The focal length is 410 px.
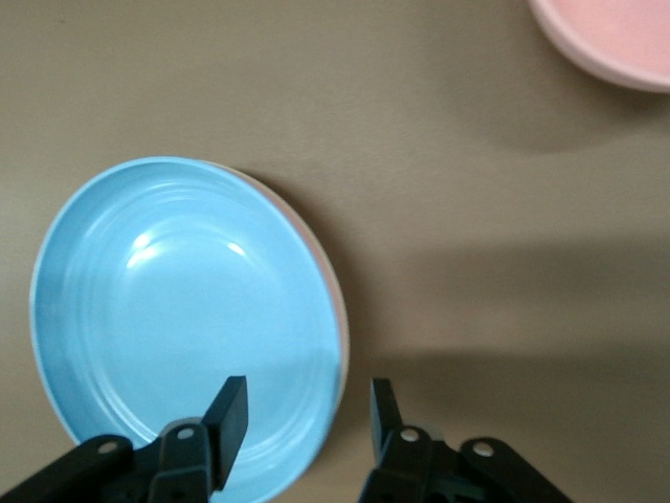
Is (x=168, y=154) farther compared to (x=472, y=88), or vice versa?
(x=168, y=154)

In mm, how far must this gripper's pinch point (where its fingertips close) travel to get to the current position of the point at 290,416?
74

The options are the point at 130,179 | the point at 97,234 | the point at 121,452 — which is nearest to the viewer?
the point at 121,452

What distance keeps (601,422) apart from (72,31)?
394 millimetres

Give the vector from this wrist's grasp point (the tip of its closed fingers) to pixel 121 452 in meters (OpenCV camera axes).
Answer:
(-0.047, -0.007, -0.057)

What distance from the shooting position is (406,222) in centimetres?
22.2

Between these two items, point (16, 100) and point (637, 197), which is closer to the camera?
point (637, 197)

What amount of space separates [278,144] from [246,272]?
7.7 centimetres

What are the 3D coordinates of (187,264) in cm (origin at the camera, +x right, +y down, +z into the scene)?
(-9.0, 0.7, 24.4)

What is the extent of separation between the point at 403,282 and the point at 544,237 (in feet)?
0.248

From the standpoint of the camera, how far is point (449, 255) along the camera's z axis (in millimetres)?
217

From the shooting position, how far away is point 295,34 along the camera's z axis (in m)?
0.227

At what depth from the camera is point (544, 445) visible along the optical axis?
0.214 metres

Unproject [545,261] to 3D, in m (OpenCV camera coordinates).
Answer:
(0.106, 0.004, 0.205)

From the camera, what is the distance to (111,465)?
0.334 feet

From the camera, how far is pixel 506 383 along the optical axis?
0.709ft

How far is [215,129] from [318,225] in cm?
8.8

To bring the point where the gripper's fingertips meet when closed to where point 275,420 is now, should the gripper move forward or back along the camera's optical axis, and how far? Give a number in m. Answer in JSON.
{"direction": "forward", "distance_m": 0.069}

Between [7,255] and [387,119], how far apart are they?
0.296 meters

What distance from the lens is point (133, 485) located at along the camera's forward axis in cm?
10.3

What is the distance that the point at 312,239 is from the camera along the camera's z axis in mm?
208

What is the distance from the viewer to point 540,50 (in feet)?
0.630

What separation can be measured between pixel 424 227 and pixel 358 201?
39mm

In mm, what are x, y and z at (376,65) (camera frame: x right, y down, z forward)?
(21, -100, 216)

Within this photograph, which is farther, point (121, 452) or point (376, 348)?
point (376, 348)

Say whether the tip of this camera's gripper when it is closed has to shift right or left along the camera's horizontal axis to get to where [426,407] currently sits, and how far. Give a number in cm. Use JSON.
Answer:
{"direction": "right", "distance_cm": 6.1}

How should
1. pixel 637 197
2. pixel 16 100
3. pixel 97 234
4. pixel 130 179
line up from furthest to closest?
pixel 16 100 > pixel 97 234 > pixel 130 179 > pixel 637 197
